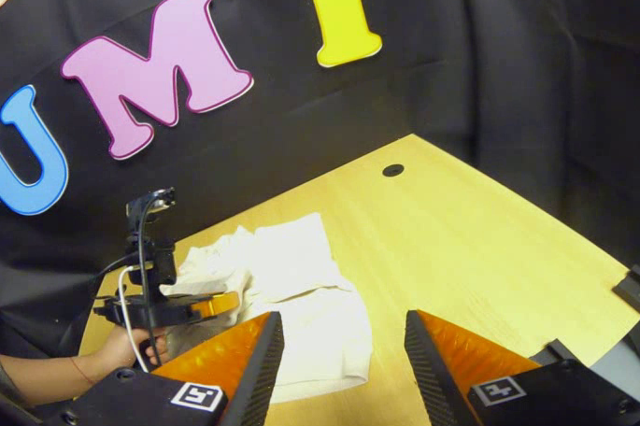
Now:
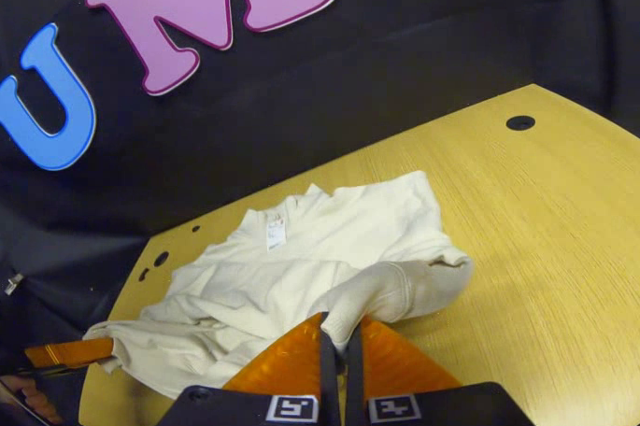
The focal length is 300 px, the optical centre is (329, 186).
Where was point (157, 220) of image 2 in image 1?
[110, 259]
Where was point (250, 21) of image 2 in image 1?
[191, 104]
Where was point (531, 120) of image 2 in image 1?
[401, 168]
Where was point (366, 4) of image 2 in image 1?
[276, 86]
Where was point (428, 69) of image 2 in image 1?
[323, 134]
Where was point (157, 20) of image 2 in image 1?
[121, 98]
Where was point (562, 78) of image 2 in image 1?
[436, 128]
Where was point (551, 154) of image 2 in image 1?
[416, 196]
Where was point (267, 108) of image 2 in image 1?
[202, 169]
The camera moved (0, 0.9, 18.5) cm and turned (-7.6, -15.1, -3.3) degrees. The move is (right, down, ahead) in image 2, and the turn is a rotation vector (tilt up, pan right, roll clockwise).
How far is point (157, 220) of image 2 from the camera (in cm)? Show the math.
Same point in image 1: (110, 259)
Lens distortion: too large to triangulate
Depth ≈ 65.8 cm
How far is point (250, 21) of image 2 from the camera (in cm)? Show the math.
Same point in image 1: (191, 104)
Lens distortion: too large to triangulate
Depth ≈ 38.6 cm
